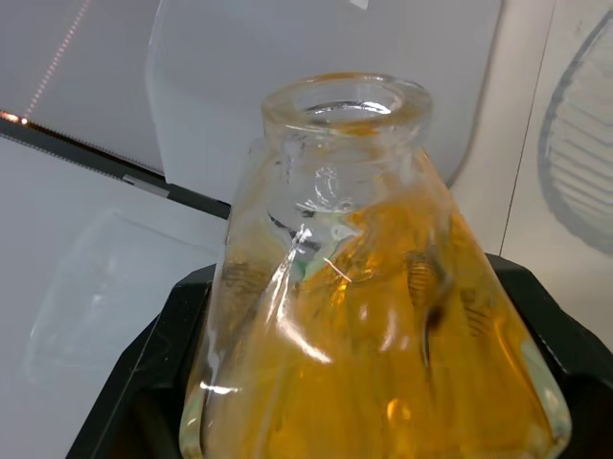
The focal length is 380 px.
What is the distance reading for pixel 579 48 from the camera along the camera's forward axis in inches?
8.51

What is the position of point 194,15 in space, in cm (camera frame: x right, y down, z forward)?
(-6.6, -12.9, 22.9)

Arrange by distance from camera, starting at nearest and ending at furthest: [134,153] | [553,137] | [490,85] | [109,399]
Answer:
[109,399] → [553,137] → [490,85] → [134,153]

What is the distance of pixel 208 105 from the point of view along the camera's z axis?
0.854ft

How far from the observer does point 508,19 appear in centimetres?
31.1

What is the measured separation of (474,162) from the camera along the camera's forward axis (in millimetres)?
277

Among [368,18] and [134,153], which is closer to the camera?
[368,18]

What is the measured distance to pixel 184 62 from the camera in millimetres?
238

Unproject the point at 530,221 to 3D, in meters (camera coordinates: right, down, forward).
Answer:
(0.122, -0.004, 0.203)

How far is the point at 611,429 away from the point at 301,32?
9.85 inches

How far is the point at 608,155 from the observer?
0.174 metres

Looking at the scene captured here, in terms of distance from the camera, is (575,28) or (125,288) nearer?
(575,28)

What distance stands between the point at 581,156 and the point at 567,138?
0.017 meters

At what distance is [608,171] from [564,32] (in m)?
0.122

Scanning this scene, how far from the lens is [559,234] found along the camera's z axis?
182mm

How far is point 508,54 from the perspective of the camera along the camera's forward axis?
11.61 inches

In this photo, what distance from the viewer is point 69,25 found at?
24.71 inches

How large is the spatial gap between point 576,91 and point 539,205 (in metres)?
0.068

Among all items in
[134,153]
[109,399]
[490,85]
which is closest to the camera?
[109,399]

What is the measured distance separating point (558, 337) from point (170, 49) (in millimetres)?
248

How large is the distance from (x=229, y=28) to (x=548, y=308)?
23.6 centimetres

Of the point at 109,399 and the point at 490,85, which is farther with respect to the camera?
the point at 490,85

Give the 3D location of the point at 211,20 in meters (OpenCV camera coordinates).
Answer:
(-0.057, -0.128, 0.231)
